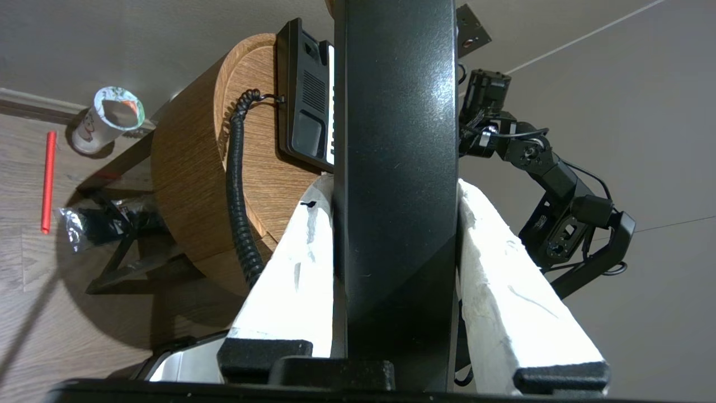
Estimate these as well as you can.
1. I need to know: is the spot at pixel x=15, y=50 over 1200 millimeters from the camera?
no
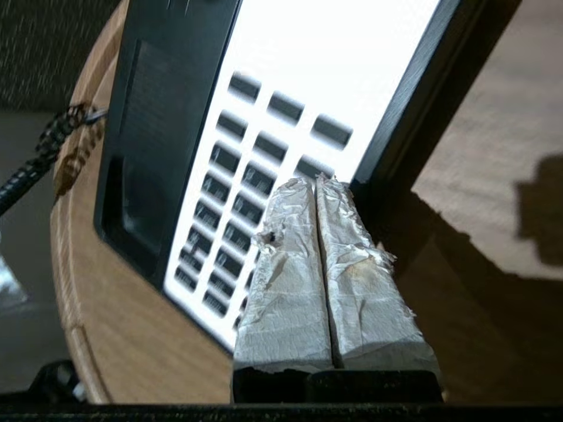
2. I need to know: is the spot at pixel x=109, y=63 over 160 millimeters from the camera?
yes
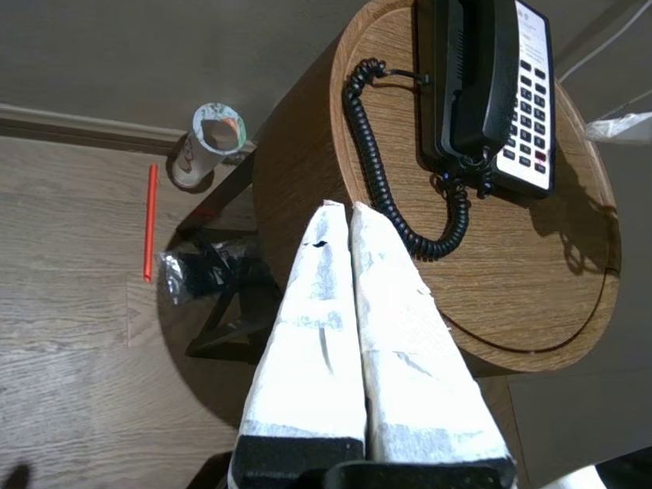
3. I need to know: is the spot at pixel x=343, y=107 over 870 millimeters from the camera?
no
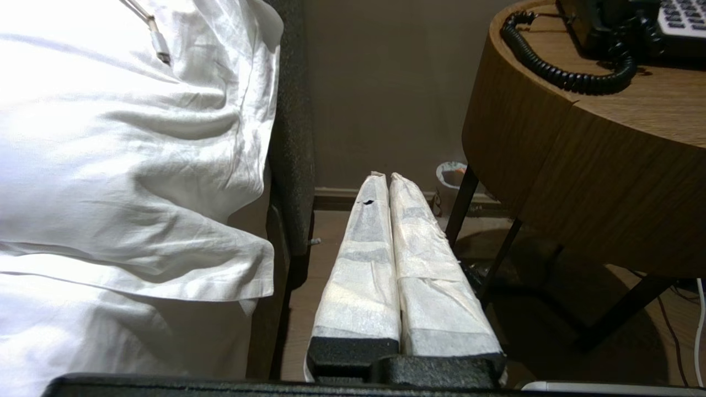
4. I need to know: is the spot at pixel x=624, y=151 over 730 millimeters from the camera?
no
